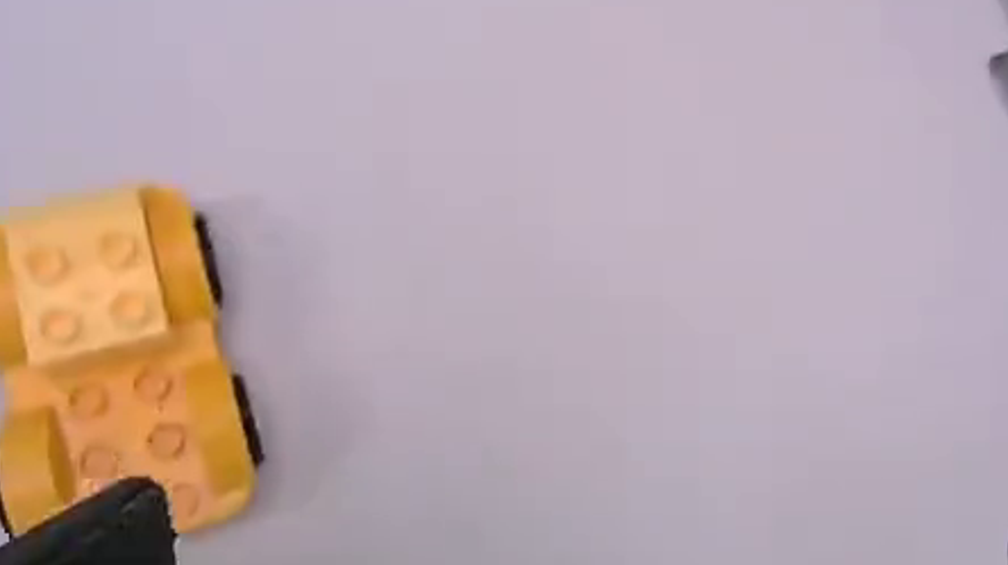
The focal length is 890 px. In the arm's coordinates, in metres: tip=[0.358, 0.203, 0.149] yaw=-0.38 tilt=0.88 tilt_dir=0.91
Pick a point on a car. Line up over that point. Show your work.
Car: at (87, 291)
Spot straight below the gripper: (395, 546)
Error right in the picture ≈ -0.087 m
Error up in the picture ≈ 0.059 m
Picture right, in the arm's axes = (cos(yaw), sin(yaw)) = (cos(-0.38), sin(-0.38)) = (0.929, -0.371)
Picture up, in the arm's axes = (-sin(yaw), cos(yaw)) = (0.371, 0.929)
Move = error right · picture right + error up · picture up = -0.087 · (0.929, -0.371) + 0.059 · (0.371, 0.929) = (-0.059, 0.087) m
New position = tip + move = (0.358, 0.203) + (-0.059, 0.087) = (0.299, 0.290) m
Length of the move = √((-0.059)² + 0.087²) = 0.105 m
Lined up before the move (within 0.02 m)? 0.105 ≥ 0.02, so no
